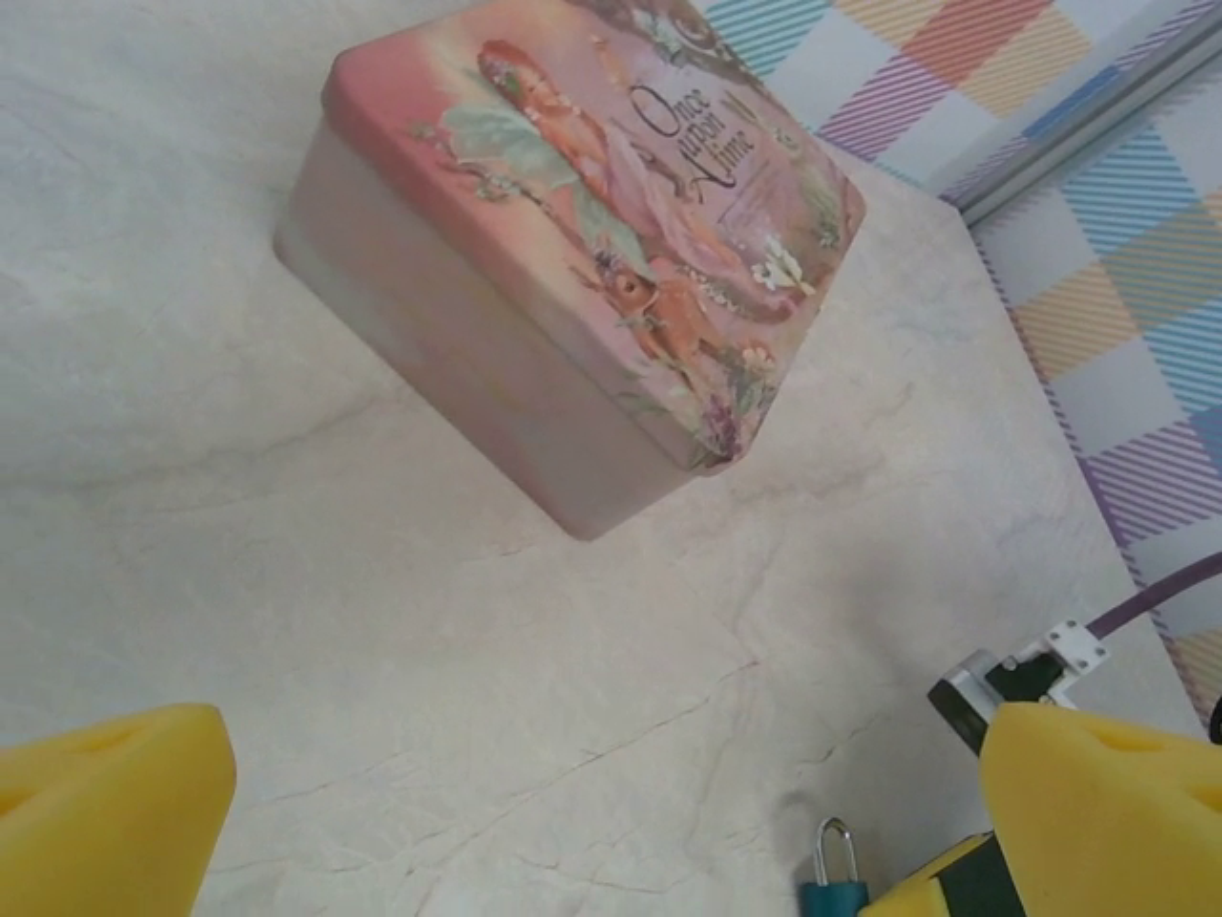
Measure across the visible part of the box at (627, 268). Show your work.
Physical span ≈ 17.7 cm
Edge pixels: (387, 36), (771, 408)
Span in the image = sqrt((771 - 387)^2 + (408 - 36)^2) = 535 px
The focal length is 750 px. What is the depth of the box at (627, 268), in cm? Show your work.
Distance from the camera = focal length * physical span / span in the image = 750 * 17.7 / 535 = 24.8 cm
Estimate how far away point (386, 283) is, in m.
0.26
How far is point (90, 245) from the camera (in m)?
0.24
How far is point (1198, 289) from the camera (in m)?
0.66
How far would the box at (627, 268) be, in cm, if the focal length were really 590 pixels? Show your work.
Distance from the camera = focal length * physical span / span in the image = 590 * 17.7 / 535 = 19.5 cm
